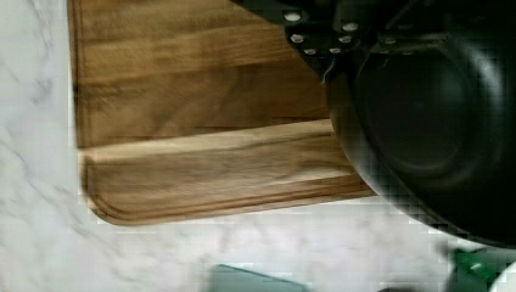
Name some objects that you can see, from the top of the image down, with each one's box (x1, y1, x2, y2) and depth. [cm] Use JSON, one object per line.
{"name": "wooden cutting board", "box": [69, 0, 370, 225], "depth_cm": 41.4}
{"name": "green object", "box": [453, 248, 499, 283], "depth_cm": 35.2}

